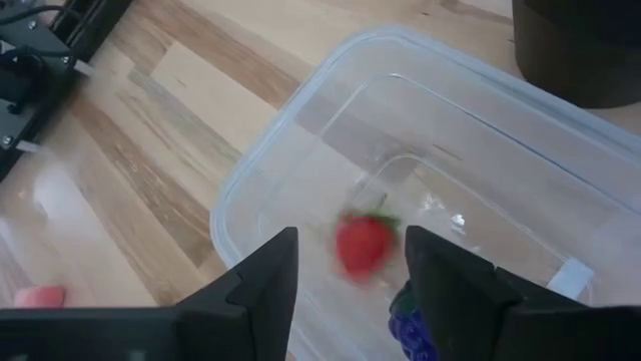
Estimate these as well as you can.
Q: The red strawberry: how far in front of the fingers, along the direction the hand points? Spell it out.
A: seven centimetres
Q: In the gripper's own frame, where vertically is the red strawberry compared with the gripper's line of pointing? Spell it out.
A: down five centimetres
